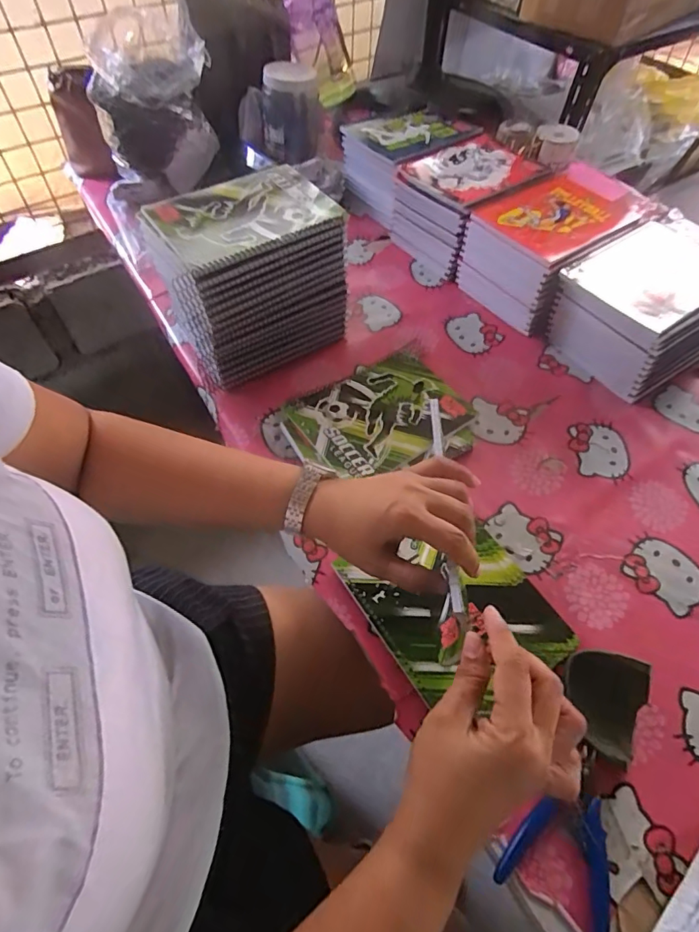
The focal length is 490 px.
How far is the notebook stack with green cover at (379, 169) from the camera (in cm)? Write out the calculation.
Endpoints: (474, 126), (379, 224)
True size ≈ 24.7 cm
Apparent size = √((474 - 379)² + (224 - 126)²) = 136 px
Depth = focal length · true size / apparent size = 490 · 24.7 / 136 = 89.0 cm
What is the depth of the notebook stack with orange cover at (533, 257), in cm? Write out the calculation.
Endpoints: (600, 172), (477, 302)
True size ≈ 27.2 cm
Apparent size = √((600 - 477)² + (302 - 172)²) = 179 px
Depth = focal length · true size / apparent size = 490 · 27.2 / 179 = 74.5 cm
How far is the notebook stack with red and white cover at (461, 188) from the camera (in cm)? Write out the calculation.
Endpoints: (497, 142), (403, 251)
True size ≈ 24.0 cm
Apparent size = √((497 - 403)² + (251 - 142)²) = 144 px
Depth = focal length · true size / apparent size = 490 · 24.0 / 144 = 81.7 cm
